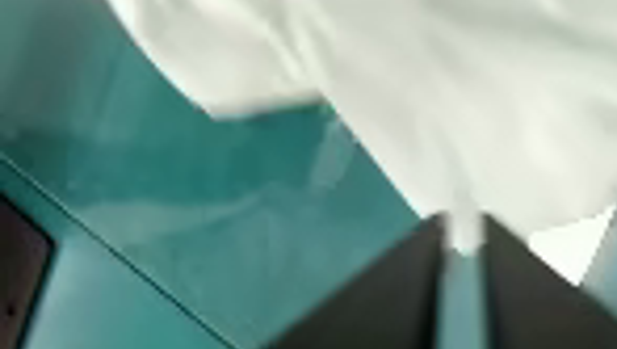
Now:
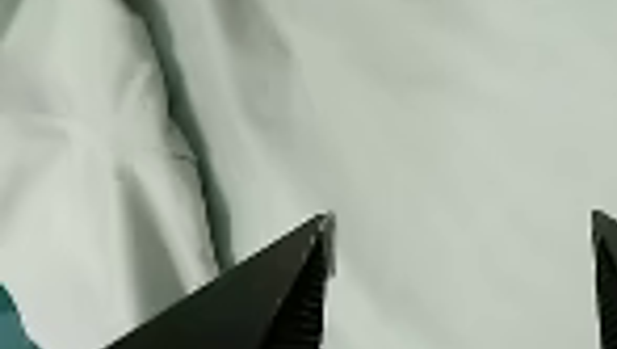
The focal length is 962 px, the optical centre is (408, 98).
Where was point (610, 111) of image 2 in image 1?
out of view
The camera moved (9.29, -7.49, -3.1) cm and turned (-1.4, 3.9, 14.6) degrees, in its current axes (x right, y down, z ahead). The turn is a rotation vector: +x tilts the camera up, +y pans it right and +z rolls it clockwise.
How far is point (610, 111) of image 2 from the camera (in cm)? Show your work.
Same point in image 1: out of view, so can't triangulate
Estimated depth ≈ 37.4 cm
